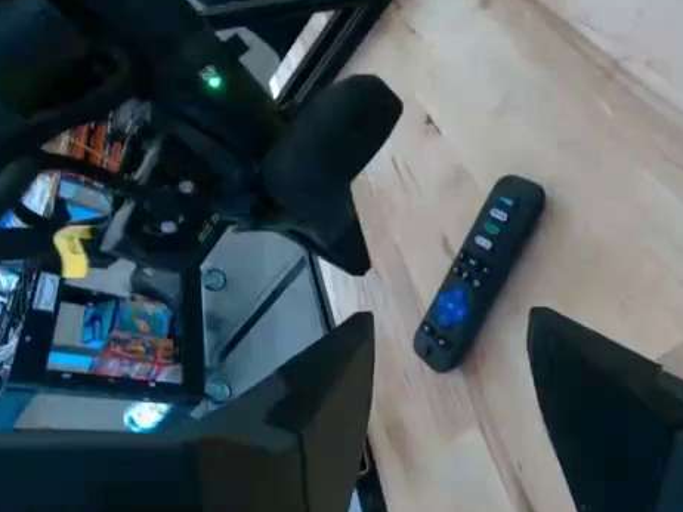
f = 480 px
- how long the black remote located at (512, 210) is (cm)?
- 13.6 cm.
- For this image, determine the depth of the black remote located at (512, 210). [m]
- Around 0.308 m.
